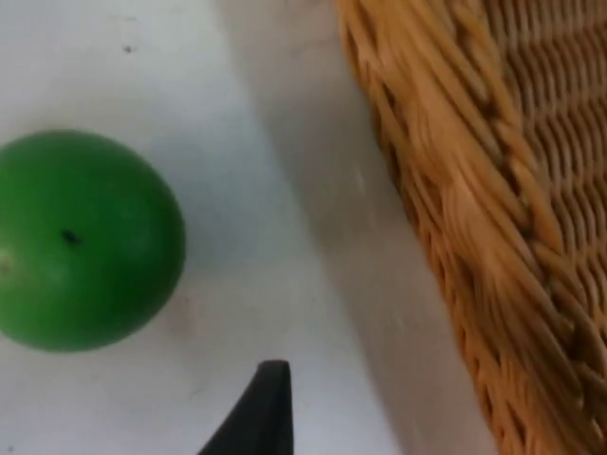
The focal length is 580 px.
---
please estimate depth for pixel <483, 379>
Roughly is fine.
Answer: 18 centimeters
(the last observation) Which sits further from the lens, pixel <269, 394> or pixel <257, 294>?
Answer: Pixel <257, 294>
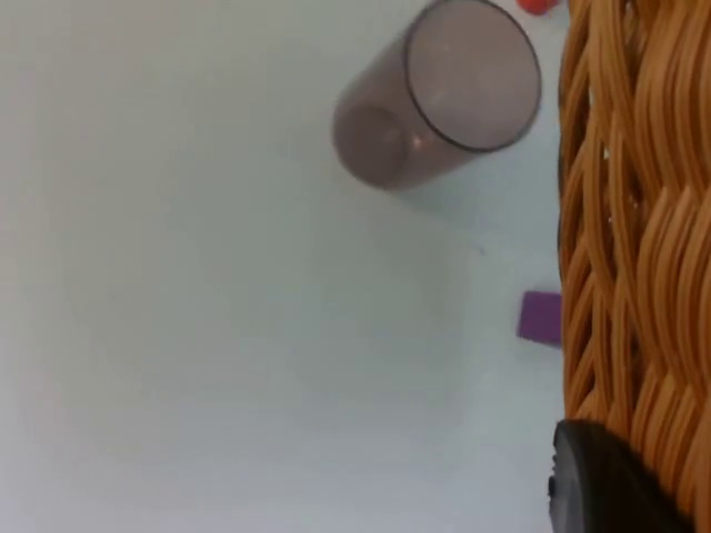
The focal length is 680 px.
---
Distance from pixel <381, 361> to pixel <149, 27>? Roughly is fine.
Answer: 21 centimeters
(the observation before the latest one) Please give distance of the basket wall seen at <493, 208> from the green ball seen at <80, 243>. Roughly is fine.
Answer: 9 centimeters
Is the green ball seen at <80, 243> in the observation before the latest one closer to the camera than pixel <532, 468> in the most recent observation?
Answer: Yes
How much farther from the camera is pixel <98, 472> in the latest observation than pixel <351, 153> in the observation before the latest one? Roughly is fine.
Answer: 13 centimeters
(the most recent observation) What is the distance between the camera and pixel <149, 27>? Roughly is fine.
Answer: 34 centimeters
